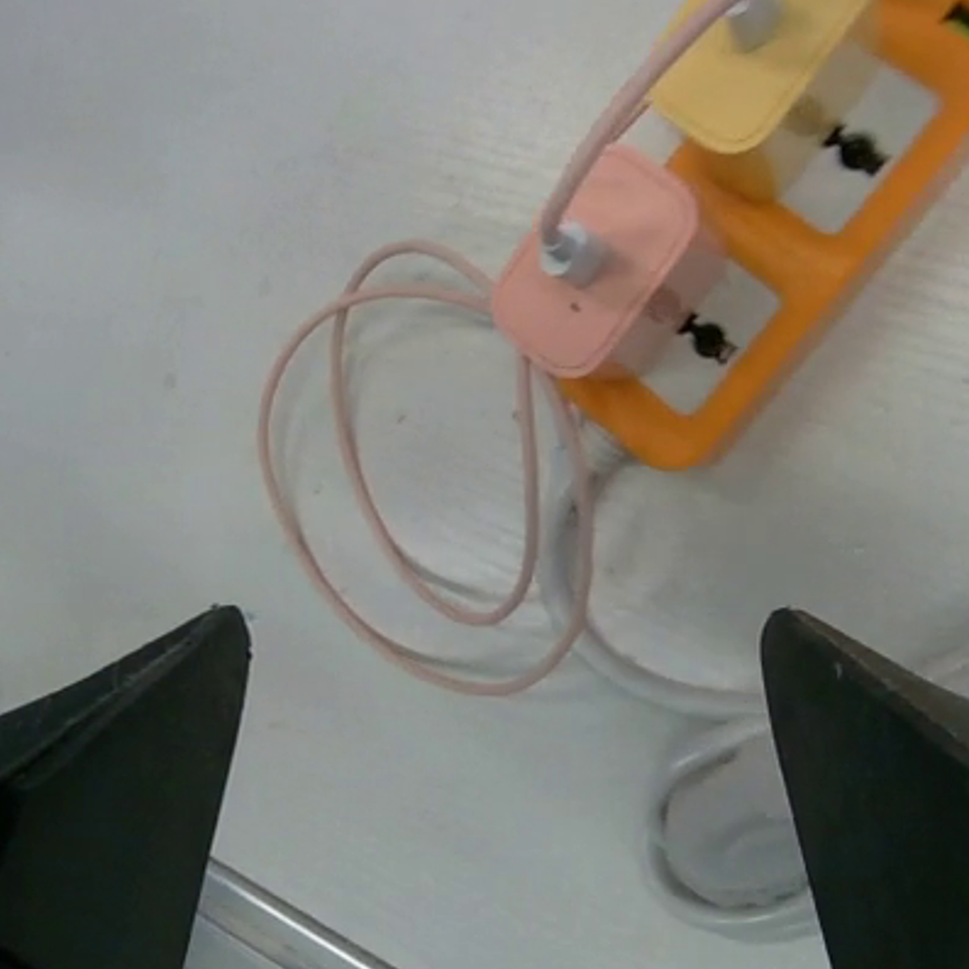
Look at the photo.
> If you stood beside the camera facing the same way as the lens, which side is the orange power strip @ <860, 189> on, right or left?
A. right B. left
A.
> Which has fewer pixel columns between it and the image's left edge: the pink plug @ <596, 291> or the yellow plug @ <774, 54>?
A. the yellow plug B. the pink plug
B.
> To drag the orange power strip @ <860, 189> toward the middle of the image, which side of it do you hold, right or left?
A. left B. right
A.
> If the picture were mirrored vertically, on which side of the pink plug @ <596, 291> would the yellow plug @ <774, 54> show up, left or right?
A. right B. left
A.
